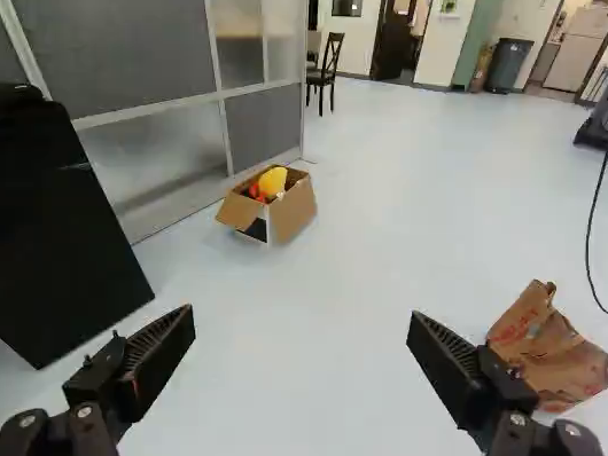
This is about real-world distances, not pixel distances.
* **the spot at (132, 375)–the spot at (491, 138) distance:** 13.8 ft
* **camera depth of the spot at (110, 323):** 3.6 ft
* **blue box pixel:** not in the image
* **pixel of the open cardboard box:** (272, 205)
